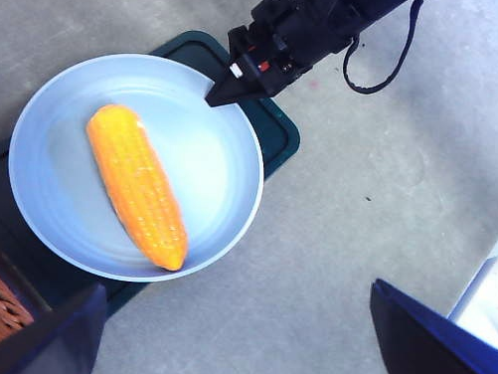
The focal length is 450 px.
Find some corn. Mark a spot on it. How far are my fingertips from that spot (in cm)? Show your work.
Where the fingertips would meet: at (243, 294), depth ≈ 12.3 cm
Corn: at (134, 177), depth ≈ 35.6 cm
Forward = object depth - fingertip depth = 35.6 - 12.3 = 23.3 cm
Right of the fingertips ≈ -8.4 cm
Down from the fingertips ≈ -3.6 cm
Distance = sqrt(forward^2 + right^2 + down^2) = sqrt(23.3^2 + (-8.4)^2 + (-3.6)^2) = 25.0 cm
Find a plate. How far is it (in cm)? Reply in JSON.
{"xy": [207, 145], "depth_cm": 41.8}
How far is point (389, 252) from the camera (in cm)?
43.7
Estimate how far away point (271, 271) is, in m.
0.398
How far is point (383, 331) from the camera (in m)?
0.111
